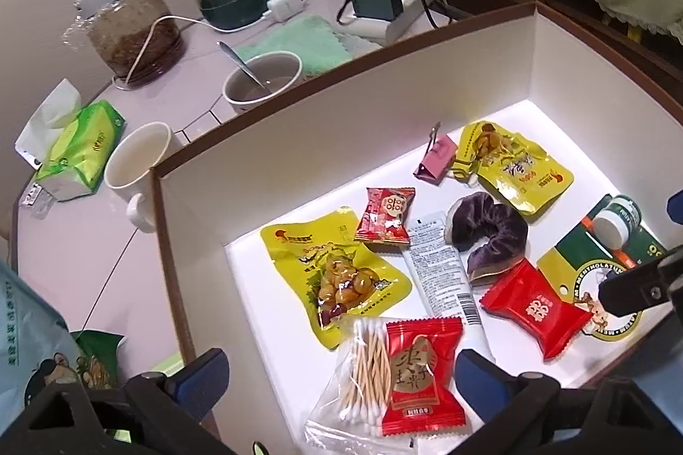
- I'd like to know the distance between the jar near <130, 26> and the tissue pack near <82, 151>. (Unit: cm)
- about 22.3 centimeters
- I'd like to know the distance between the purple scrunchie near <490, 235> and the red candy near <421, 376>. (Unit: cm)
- about 11.7 centimeters
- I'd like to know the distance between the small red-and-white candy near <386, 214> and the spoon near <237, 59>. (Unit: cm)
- about 24.5 centimeters
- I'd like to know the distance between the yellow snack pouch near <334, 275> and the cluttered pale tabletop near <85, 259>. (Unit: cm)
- about 32.7 centimeters
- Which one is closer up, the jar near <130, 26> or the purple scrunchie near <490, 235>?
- the purple scrunchie
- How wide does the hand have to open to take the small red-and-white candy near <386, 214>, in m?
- about 0.035 meters
